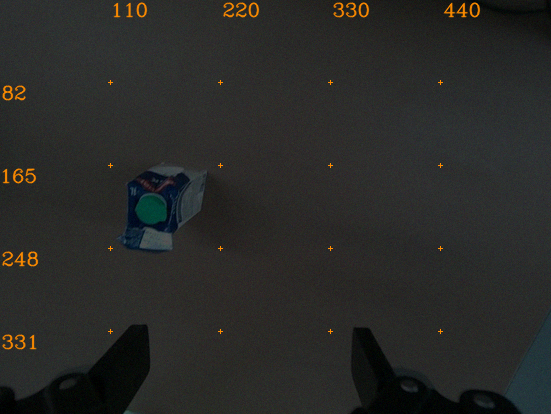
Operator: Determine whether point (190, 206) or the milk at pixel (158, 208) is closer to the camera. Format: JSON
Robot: {"result": "milk at pixel (158, 208)"}
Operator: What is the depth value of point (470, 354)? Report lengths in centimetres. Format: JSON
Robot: {"result_cm": 66.1}
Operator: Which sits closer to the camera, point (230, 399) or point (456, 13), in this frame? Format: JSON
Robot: {"result": "point (456, 13)"}
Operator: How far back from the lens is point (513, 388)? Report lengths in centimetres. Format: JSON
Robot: {"result_cm": 68.5}
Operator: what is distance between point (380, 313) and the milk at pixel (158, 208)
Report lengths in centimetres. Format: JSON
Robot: {"result_cm": 45.4}
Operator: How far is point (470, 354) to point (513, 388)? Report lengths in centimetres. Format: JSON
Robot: {"result_cm": 13.1}
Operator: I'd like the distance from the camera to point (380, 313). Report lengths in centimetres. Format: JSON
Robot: {"result_cm": 63.5}
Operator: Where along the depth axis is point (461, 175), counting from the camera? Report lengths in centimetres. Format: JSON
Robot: {"result_cm": 57.9}
